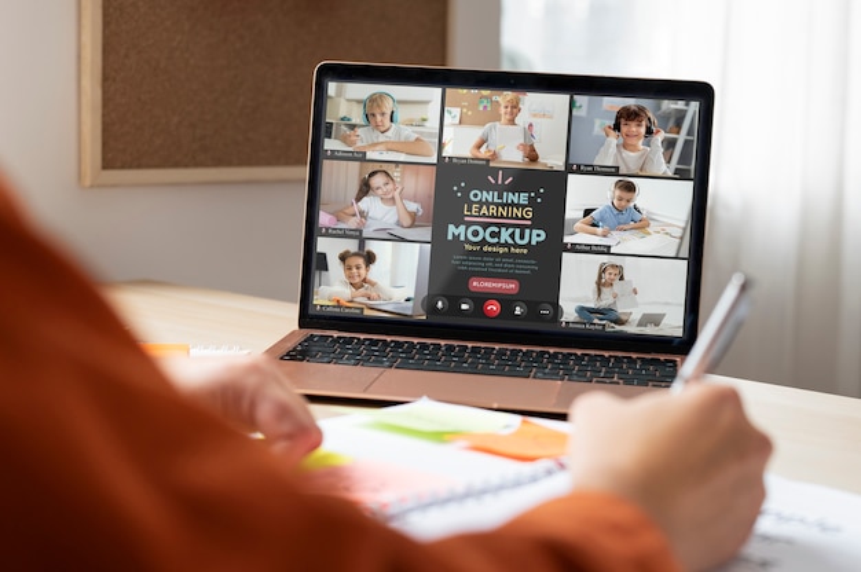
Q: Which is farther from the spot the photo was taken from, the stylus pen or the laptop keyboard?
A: Of the two, the stylus pen and the laptop keyboard, the farther is the laptop keyboard.
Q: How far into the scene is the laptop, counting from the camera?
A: The laptop sits 1.35 m from the camera.
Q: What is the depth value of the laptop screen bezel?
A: The image puts the laptop screen bezel at a depth of 1.36 m.
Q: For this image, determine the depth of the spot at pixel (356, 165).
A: From the lens, the spot at pixel (356, 165) is about 1.36 m away.
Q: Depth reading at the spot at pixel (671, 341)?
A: The z-distance from the camera to the spot at pixel (671, 341) is 1.32 m.
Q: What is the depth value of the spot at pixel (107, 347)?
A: The range from the camera to the spot at pixel (107, 347) is 0.70 m.
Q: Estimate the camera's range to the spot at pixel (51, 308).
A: The scene depth at the spot at pixel (51, 308) is 0.69 m.
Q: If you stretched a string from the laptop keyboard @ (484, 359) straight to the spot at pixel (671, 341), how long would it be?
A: The laptop keyboard @ (484, 359) and the spot at pixel (671, 341) sit about 0.14 m from each other.
